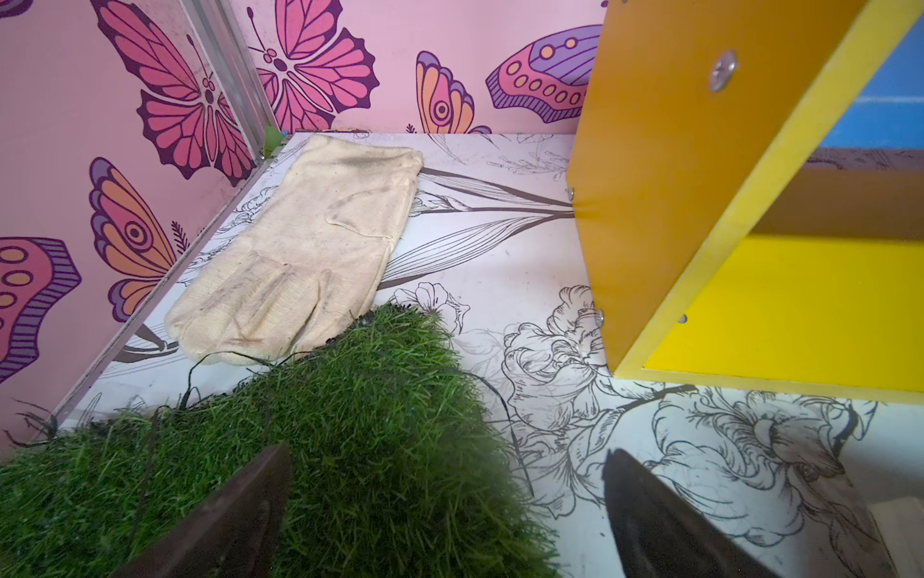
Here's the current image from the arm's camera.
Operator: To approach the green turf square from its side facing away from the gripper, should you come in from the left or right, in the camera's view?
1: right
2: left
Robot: 2
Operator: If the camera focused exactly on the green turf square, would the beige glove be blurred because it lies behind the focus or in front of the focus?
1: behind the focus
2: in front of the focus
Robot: 1
